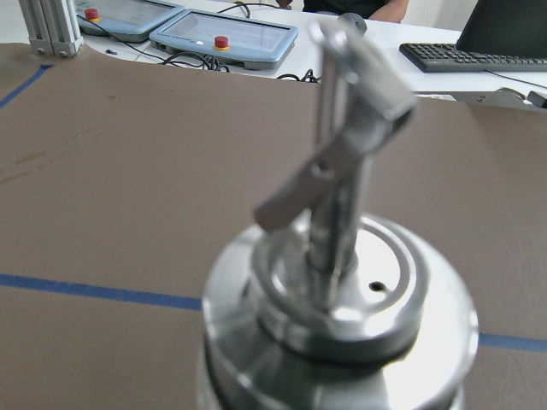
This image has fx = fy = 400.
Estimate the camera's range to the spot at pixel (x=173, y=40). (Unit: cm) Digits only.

85.0

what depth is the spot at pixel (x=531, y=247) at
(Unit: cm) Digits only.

37.9

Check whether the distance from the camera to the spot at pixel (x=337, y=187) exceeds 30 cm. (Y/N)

N.

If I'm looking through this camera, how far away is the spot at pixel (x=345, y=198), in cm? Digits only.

12.0

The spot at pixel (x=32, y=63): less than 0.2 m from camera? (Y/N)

N.

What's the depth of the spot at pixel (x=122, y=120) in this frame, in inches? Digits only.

18.7

